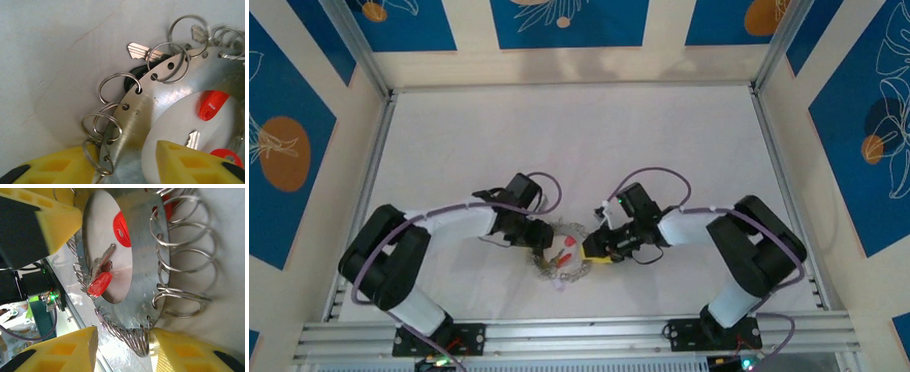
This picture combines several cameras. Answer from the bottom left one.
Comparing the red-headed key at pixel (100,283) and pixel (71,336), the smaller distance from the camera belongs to pixel (71,336).
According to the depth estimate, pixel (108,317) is 0.141 metres from the camera.
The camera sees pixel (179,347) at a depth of 0.071 metres.
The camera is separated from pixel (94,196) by 0.118 metres.
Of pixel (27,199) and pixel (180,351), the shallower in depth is pixel (180,351).
